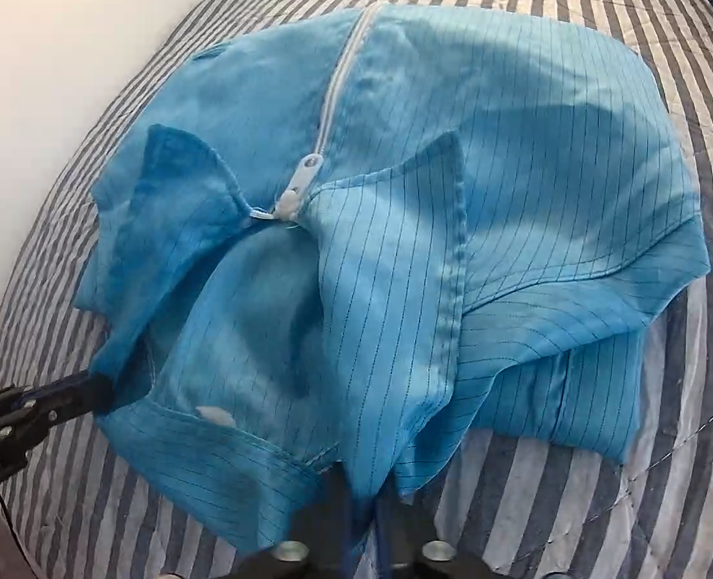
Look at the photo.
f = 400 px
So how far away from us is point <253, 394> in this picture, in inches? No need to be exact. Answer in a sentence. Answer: The range from the camera to point <253, 394> is 5in.
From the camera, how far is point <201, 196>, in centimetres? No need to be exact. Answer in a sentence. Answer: The depth of point <201, 196> is 16cm.
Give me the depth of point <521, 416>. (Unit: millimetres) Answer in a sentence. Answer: From the lens, point <521, 416> is about 114mm away.
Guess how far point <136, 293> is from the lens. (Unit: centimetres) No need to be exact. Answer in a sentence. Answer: Point <136, 293> appears at a camera distance of 17cm.
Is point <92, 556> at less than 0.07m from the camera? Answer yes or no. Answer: No.
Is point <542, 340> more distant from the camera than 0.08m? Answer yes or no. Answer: Yes.
